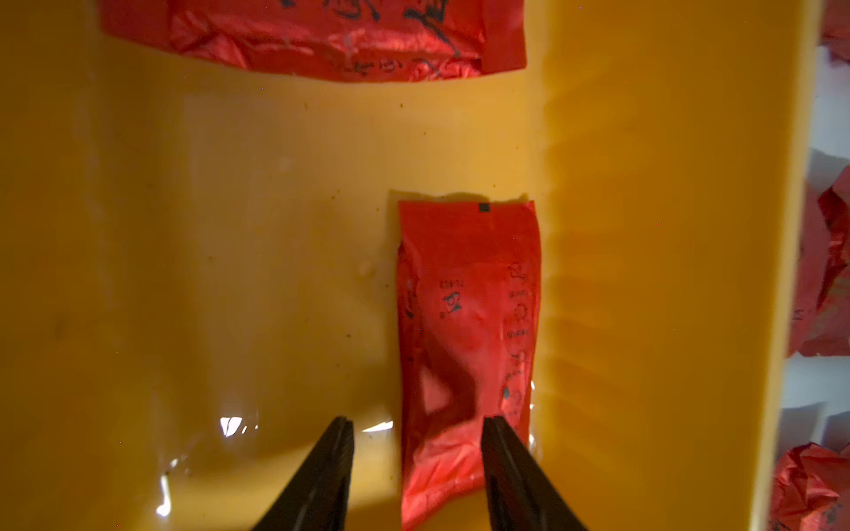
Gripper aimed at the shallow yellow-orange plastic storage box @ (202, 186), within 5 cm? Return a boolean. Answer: false
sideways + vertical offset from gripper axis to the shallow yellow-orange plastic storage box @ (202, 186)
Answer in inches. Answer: left by 2.3, up by 2.7
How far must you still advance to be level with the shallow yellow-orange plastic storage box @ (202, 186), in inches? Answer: 0.7
